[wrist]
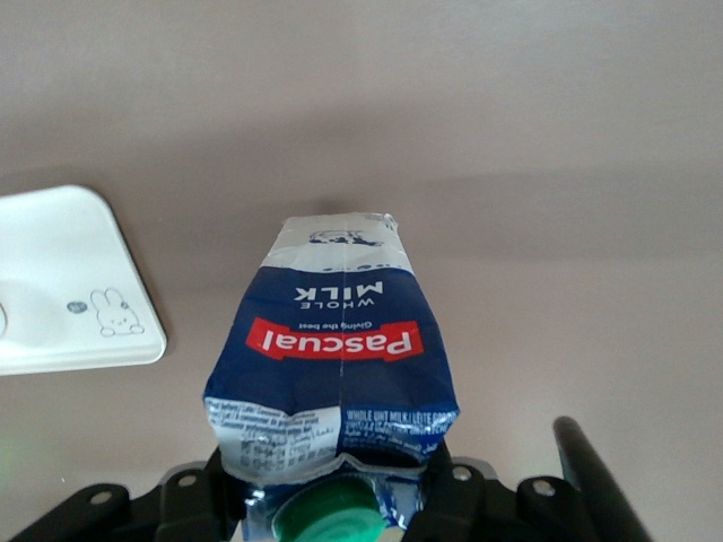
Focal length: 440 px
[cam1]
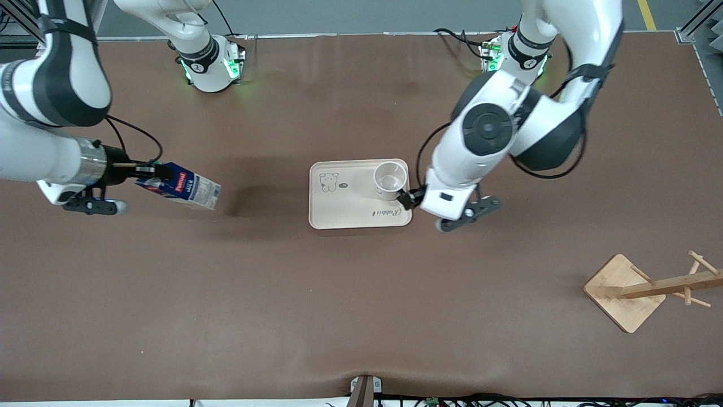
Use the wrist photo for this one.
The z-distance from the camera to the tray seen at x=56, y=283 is 19.6 in.
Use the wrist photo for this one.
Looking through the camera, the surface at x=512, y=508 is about 4.2 in away.
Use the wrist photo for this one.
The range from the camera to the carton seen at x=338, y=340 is 5.4 in.
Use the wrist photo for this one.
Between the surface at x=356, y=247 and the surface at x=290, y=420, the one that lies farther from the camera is the surface at x=356, y=247.
